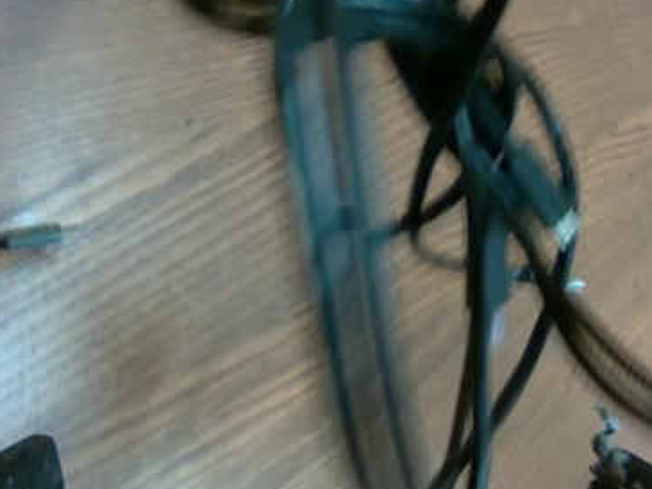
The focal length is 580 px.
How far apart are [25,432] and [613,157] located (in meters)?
0.572

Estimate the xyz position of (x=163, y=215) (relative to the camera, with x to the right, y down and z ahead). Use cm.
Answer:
(-8.8, -1.6, 31.7)

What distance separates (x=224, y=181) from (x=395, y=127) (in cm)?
14.7

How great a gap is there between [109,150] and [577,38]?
1.639 ft

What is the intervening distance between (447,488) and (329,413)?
4.26 inches

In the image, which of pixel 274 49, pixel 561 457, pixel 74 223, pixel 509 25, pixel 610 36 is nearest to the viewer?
pixel 74 223

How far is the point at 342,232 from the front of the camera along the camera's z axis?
0.381 meters

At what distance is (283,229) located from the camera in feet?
1.173

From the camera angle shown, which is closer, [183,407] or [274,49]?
[183,407]

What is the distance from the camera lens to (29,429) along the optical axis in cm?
26.2

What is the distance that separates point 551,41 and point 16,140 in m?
0.489

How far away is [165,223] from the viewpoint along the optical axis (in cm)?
31.7

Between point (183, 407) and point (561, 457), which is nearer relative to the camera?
point (183, 407)

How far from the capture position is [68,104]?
301 millimetres

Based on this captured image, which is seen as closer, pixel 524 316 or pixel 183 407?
pixel 183 407

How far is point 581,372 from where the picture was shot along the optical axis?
49.5 centimetres

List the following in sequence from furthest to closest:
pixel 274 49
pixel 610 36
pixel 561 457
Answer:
pixel 610 36 > pixel 561 457 > pixel 274 49

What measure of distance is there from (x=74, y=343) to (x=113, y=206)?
73mm

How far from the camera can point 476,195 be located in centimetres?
15.6

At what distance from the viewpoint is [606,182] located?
1.889 ft

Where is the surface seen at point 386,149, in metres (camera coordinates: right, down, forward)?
(0.044, -0.068, 0.418)

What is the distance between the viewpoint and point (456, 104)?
143mm

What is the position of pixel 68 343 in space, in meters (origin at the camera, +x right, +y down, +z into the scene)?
(-0.123, 0.048, 0.278)
